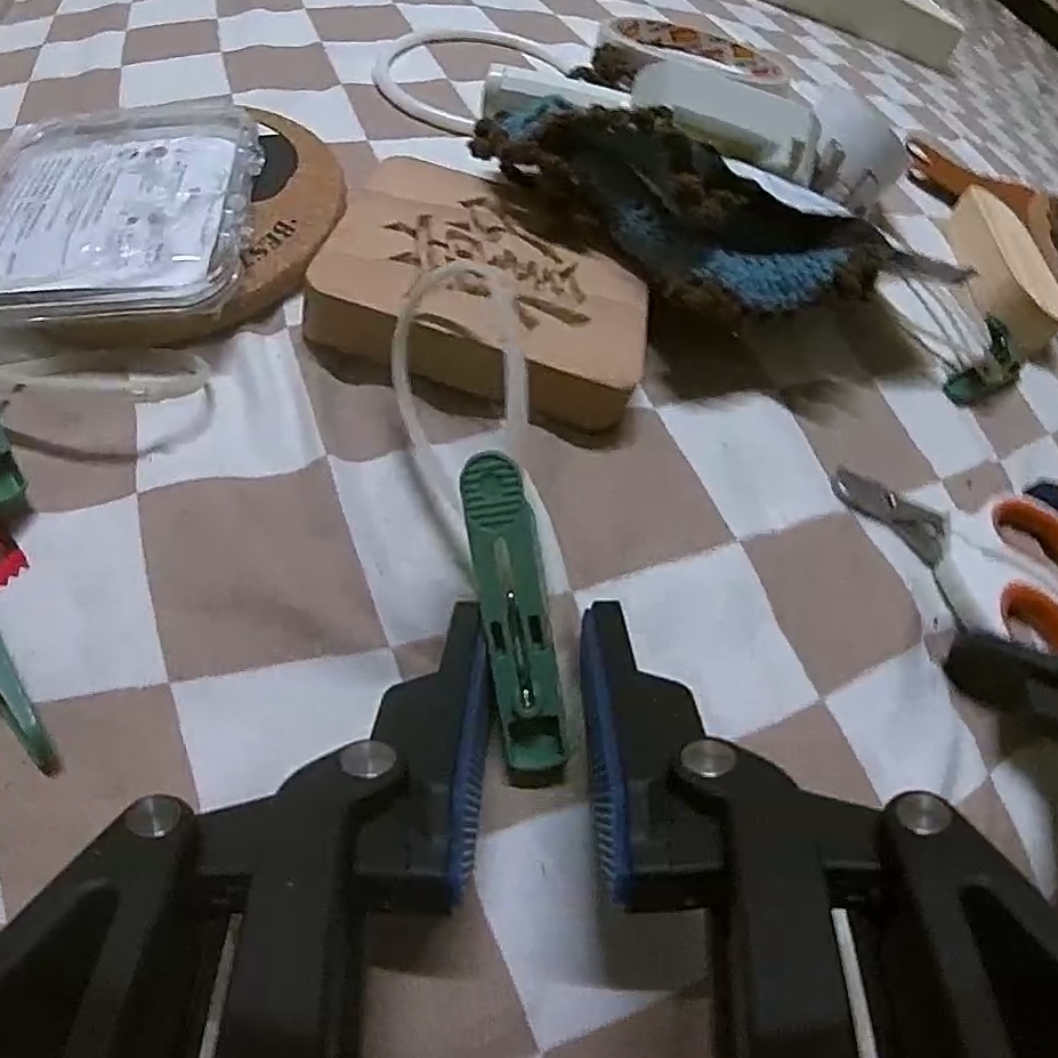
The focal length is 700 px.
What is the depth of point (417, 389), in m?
0.148
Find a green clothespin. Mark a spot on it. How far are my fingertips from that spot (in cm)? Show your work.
Where the fingertips would meet: at (529, 632), depth ≈ 13.1 cm
Green clothespin: at (502, 527), depth ≈ 11.1 cm
Ahead = object depth - fingertip depth = 11.1 - 13.1 = -2.0 cm
Right of the fingertips ≈ -0.4 cm
Down from the fingertips ≈ -2.2 cm
Straight-line distance = √(ahead² + right² + down²) = √((-2.0)² + (-0.4)² + (-2.2)²) = 3.0 cm
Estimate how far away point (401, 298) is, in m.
0.140
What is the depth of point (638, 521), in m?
0.143
